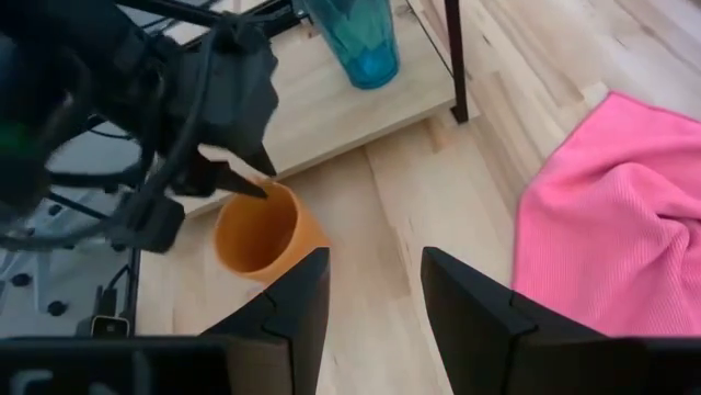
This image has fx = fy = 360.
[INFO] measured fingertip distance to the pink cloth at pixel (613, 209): 26 centimeters
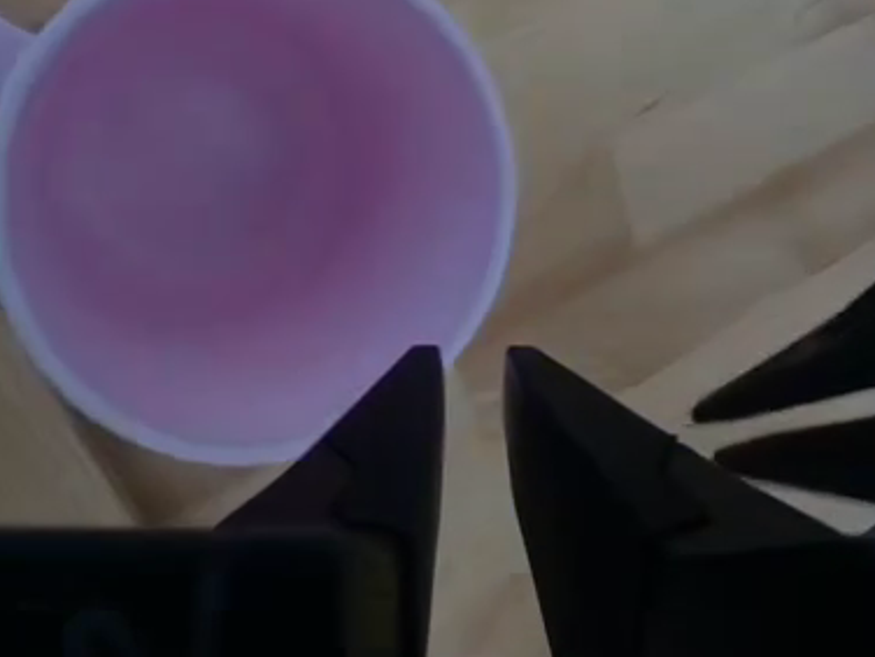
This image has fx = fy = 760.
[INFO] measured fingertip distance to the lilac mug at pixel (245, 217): 11 centimeters
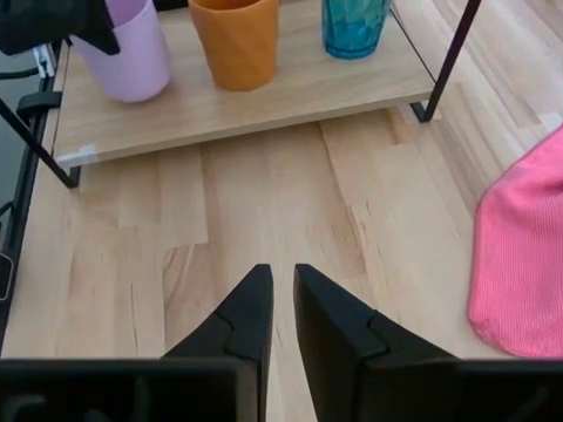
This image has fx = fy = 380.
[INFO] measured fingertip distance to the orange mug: 30 centimeters
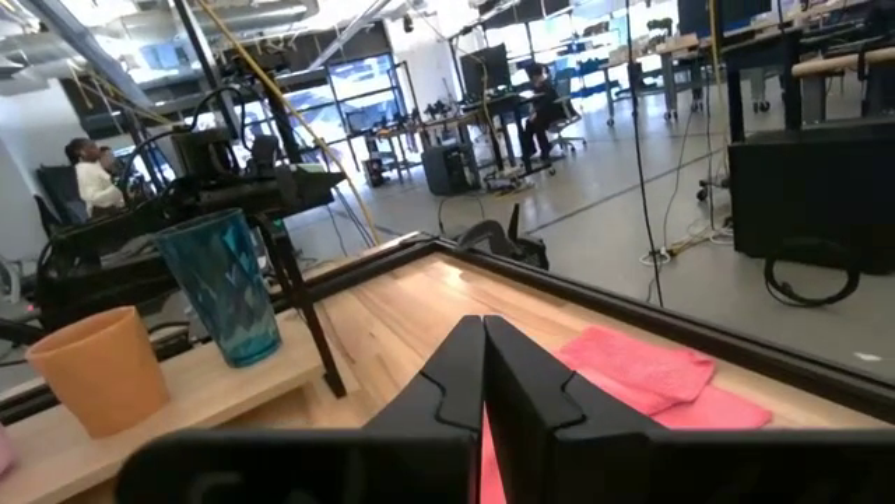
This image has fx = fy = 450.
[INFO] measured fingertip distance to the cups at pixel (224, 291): 42 centimeters
